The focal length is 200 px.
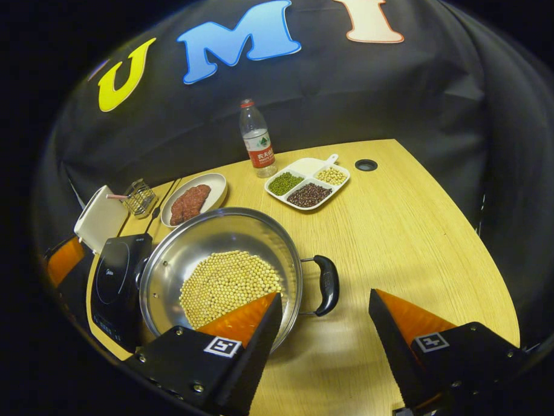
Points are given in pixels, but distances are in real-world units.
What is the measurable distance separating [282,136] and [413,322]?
0.582 m

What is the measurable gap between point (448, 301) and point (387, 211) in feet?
0.675

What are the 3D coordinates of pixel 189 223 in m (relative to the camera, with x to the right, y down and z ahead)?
(-0.164, 0.029, 0.330)

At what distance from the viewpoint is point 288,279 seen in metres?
0.250

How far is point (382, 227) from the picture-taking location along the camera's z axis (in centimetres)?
27.9

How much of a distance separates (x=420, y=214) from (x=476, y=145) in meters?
0.484

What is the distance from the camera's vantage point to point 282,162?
1.784 ft

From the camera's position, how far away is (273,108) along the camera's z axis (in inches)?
19.14

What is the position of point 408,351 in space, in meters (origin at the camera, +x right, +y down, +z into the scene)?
(0.054, 0.074, 0.048)

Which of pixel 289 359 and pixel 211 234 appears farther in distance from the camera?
pixel 211 234

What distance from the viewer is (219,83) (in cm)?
42.5

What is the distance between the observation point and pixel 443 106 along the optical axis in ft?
1.130

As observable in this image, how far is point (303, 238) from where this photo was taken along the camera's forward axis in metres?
0.318

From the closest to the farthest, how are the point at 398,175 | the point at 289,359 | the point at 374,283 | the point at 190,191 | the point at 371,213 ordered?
the point at 289,359, the point at 374,283, the point at 371,213, the point at 398,175, the point at 190,191

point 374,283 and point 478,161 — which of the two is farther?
point 478,161

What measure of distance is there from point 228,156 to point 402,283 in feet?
2.013

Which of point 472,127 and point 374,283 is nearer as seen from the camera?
point 374,283

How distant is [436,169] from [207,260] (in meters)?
0.731

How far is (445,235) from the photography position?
22.1 cm

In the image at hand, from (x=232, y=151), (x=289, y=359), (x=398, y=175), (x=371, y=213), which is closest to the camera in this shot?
(x=289, y=359)

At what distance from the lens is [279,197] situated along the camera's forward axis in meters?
0.392

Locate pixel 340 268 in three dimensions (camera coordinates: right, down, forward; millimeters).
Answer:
(87, 98, 252)

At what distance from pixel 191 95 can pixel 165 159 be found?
286 millimetres
